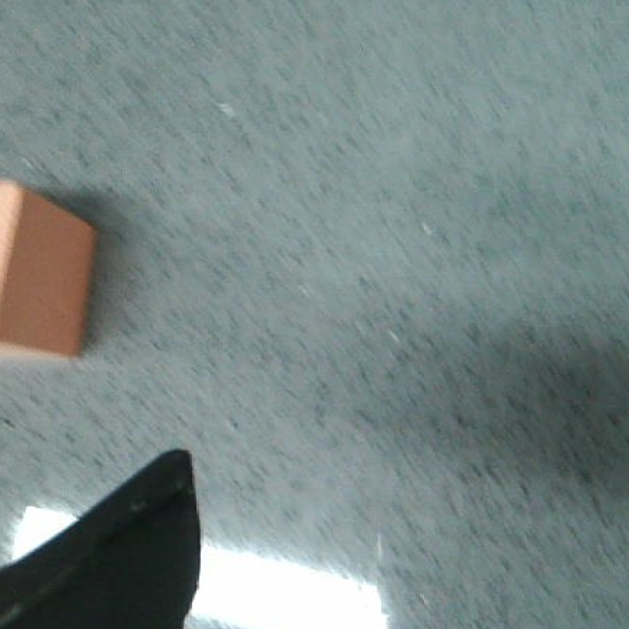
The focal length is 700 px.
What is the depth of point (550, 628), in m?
0.289
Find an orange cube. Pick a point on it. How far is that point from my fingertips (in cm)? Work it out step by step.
Where the fingertips would meet: at (437, 493), depth: about 11.7 cm
Orange cube: at (30, 246), depth: about 26.5 cm
Forward = object depth - fingertip depth = 26.5 - 11.7 = 14.8 cm
Right of the fingertips: about -14.9 cm
Down from the fingertips: about -5.2 cm
Total distance = sqrt(forward^2 + right^2 + down^2) = sqrt(14.8^2 + (-14.9)^2 + (-5.2)^2) = 21.6 cm
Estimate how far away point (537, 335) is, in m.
0.311
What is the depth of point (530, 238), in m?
0.320
